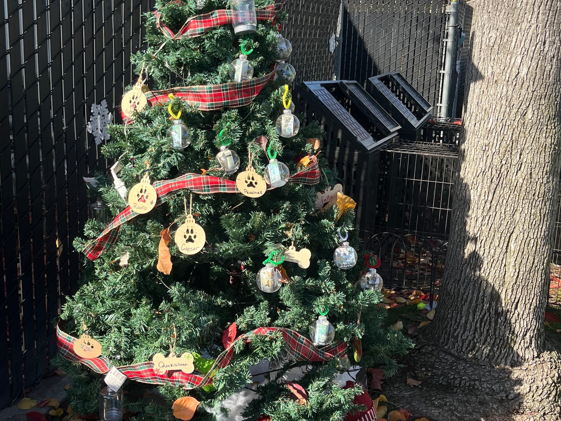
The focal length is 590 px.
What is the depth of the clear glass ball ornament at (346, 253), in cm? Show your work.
Opposite edges: (345, 240), (345, 269)
Physical span ≈ 12.0 cm
Span in pixels = 269 - 240 = 29 px
Depth = focal length * physical span / span in pixels = 590 * 12.0 / 29 = 244.1 cm
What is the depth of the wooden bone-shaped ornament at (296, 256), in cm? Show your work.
Opposite edges: (284, 252), (310, 259)
Physical span ≈ 10.4 cm
Span in pixels = sqrt((310 - 284)^2 + (259 - 252)^2) = 27 px
Depth = focal length * physical span / span in pixels = 590 * 10.4 / 27 = 227.3 cm
